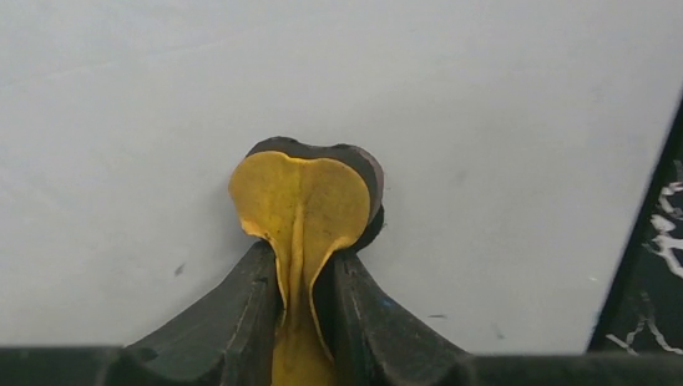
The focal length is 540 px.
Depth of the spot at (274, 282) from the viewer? 122 mm or so.
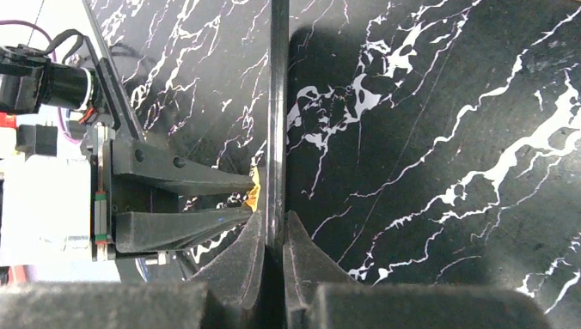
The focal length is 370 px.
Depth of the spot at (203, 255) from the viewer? 377 mm or so.
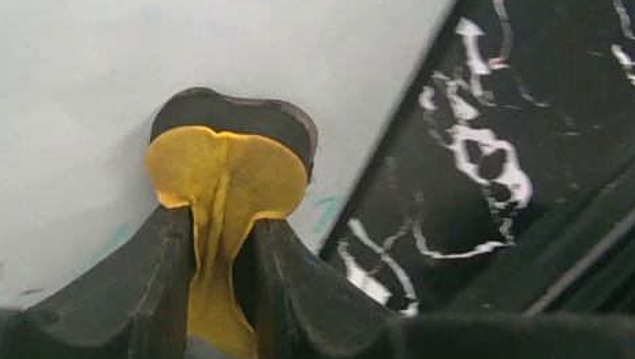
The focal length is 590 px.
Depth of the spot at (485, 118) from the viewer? 254 mm or so.
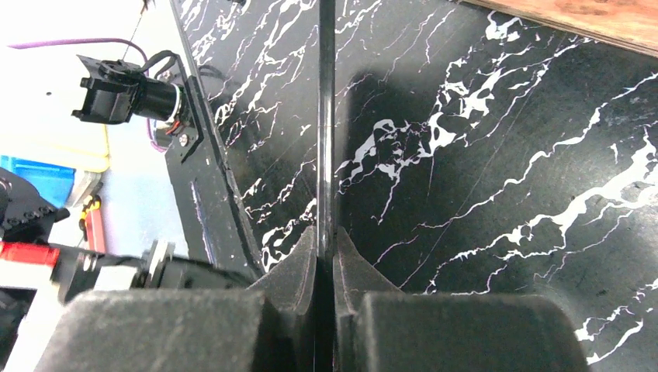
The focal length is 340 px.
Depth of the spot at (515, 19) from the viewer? 229 mm or so.
